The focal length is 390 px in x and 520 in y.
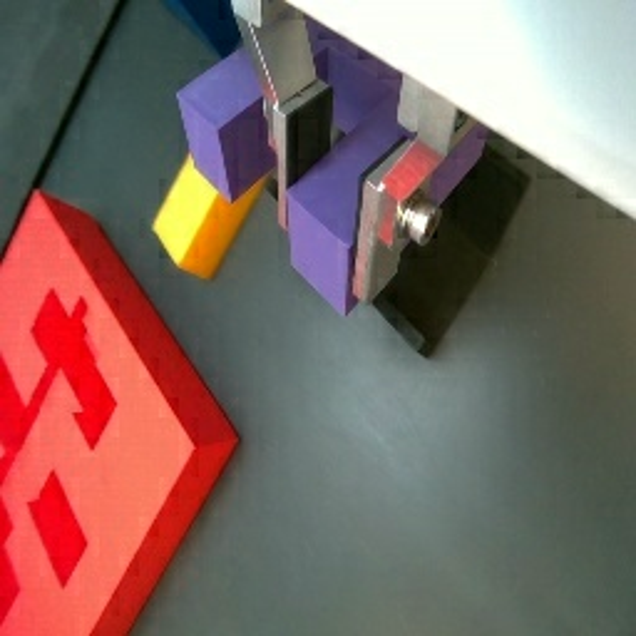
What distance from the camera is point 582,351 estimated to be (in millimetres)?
210

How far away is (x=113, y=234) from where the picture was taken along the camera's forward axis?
14.16 inches

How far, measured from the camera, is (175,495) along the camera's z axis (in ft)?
0.816

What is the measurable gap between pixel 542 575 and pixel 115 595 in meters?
0.261

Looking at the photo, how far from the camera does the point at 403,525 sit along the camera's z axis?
236 millimetres

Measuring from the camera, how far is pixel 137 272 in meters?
0.343

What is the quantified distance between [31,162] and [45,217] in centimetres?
12.8

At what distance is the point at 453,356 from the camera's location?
0.235 meters

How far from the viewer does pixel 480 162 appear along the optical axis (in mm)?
205

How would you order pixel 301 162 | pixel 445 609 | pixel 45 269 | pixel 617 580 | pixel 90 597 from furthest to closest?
pixel 45 269
pixel 90 597
pixel 445 609
pixel 617 580
pixel 301 162

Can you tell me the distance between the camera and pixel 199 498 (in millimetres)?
282

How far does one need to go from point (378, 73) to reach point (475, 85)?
0.135m

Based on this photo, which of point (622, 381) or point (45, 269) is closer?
point (622, 381)

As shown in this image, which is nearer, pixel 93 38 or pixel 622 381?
pixel 622 381

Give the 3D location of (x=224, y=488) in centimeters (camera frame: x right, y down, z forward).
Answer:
(-6.3, 9.3, 28.7)

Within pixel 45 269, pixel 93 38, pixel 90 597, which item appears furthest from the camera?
pixel 93 38

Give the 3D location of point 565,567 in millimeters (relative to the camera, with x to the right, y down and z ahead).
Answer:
(134, 97, 203)

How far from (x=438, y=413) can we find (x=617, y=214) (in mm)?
126

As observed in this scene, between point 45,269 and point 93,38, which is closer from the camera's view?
point 45,269

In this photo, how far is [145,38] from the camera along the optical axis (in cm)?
37.0

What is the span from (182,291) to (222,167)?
0.509ft

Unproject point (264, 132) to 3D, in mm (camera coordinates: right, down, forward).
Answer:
(-23, -70, 192)

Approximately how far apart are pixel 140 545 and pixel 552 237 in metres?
0.288
